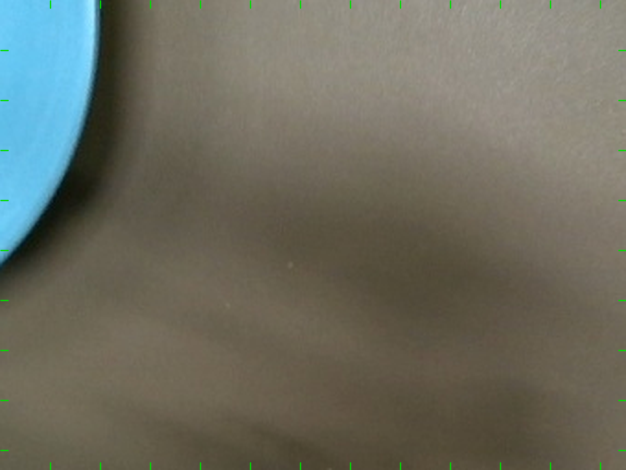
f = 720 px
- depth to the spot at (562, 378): 21 centimeters.
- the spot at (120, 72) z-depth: 22 centimeters.
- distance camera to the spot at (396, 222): 21 centimeters.
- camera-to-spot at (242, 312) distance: 23 centimeters.
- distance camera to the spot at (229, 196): 22 centimeters.
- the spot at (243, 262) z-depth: 22 centimeters.
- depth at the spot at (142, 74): 22 centimeters.
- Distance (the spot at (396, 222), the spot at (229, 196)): 5 centimeters.
